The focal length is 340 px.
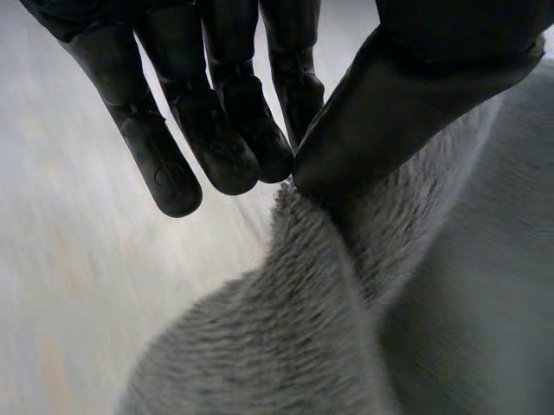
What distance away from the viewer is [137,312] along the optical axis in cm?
48.5

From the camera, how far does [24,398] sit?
41.8 centimetres

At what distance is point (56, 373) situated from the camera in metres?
0.440

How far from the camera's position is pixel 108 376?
1.467 ft

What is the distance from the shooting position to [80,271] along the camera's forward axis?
50.2 centimetres

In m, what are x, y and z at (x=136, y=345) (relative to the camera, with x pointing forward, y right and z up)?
(0.467, -0.196, -0.187)

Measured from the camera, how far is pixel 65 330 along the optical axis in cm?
46.5

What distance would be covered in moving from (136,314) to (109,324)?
3.7cm

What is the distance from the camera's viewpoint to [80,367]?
0.447 meters

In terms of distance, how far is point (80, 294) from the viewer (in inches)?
19.21

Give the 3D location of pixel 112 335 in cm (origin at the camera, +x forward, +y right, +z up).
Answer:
(46.9, -23.0, -17.5)

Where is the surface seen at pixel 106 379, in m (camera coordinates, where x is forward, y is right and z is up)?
(0.445, -0.226, -0.225)

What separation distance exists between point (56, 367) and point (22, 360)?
4.3cm

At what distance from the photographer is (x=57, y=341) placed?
18.01 inches

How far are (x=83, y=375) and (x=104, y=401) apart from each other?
0.147 ft
